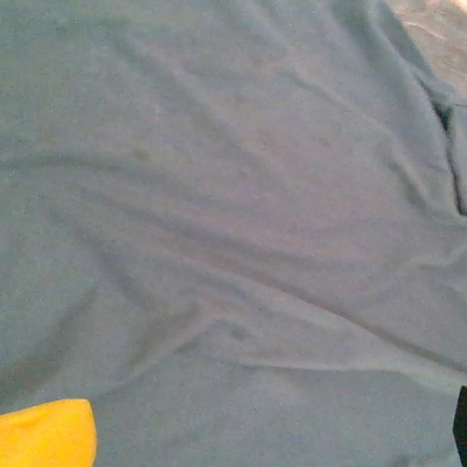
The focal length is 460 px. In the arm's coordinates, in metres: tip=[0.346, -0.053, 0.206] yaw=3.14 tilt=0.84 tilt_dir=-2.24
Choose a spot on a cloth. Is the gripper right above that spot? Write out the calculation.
Cloth: at (204, 208)
Spot straight below the gripper: (80, 354)
Error right in the image ≈ 0.074 m
Error up in the image ≈ 0.092 m
Image right, in the arm's axes = (cos(yaw), sin(yaw)) = (cos(3.14), sin(3.14)) = (-1.000, 0.002)
Image up, in the arm's axes = (-sin(yaw), cos(yaw)) = (-0.002, -1.000)
Move = error right × image right + error up × image up = 0.074 × (-1.000, 0.002) + 0.092 × (-0.002, -1.000) = (-0.074, -0.092) m
New position = tip + move = (0.346, -0.053) + (-0.074, -0.092) = (0.272, -0.145) m
Distance to move = √((-0.074)² + (-0.092)²) = 0.118 m
Lined up (within 0.02 m)? 0.118 ≥ 0.02, so no
